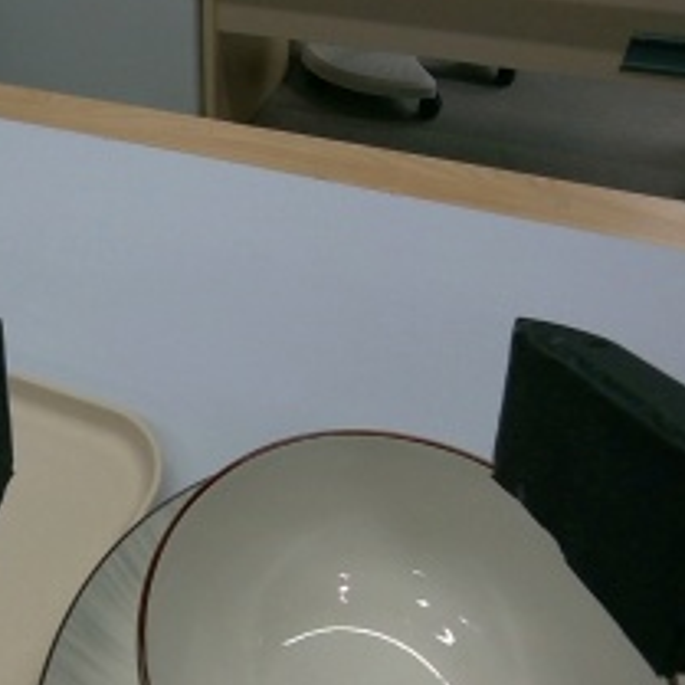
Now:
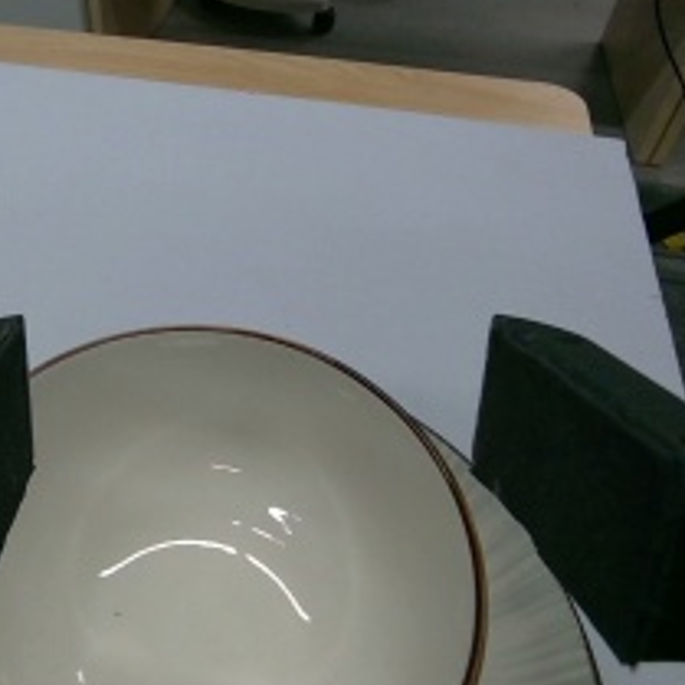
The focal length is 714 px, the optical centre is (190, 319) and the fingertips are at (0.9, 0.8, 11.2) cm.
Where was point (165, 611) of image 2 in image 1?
out of view
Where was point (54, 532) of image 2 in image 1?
[230, 609]
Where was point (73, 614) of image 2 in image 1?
out of view
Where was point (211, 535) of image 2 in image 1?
[375, 625]
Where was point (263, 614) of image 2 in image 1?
out of view
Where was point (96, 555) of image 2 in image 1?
[269, 634]
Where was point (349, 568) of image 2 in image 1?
[517, 676]
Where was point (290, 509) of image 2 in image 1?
[455, 610]
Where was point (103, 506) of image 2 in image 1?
[277, 588]
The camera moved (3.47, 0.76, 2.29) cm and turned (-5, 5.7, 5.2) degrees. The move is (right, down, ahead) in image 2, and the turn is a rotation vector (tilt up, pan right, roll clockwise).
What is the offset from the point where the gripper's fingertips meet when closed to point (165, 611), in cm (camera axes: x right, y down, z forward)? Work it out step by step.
In image 1: out of view, so can't triangulate
Estimated depth ~ 19.0 cm
Right of the camera = (x - centre x) * depth / focal length = (165 - 190) * 19.0 / 714 = -0.7 cm
Down from the camera = (y - centre y) * depth / focal length = (611 - 319) * 19.0 / 714 = 7.8 cm
From the fingertips = (right, down, depth) - fingertips = (-0.7, 7.8, 19.0) - (0.9, 0.8, 11.2) = (-1.6, 7.0, 7.8) cm
Between the fingers? no
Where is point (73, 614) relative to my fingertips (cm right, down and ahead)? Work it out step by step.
In image 1: out of view, so can't triangulate
Estimated depth ~ 18.4 cm
Right of the camera = (x - centre x) * depth / focal length = (73 - 190) * 18.4 / 714 = -3.0 cm
Down from the camera = (y - centre y) * depth / focal length = (614 - 319) * 18.4 / 714 = 7.6 cm
From the fingertips = (right, down, depth) - fingertips = (-3.0, 7.6, 18.4) - (0.9, 0.8, 11.2) = (-3.9, 6.8, 7.2) cm
Between the fingers? no
